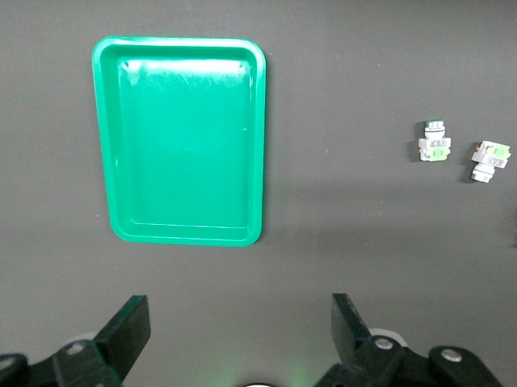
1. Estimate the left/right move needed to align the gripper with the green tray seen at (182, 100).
left 11.8 cm
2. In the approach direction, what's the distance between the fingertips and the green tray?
35.8 cm
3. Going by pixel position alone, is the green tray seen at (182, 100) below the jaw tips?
no
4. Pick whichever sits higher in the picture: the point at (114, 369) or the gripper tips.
the gripper tips
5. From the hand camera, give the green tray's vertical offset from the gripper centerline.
up 18.8 cm
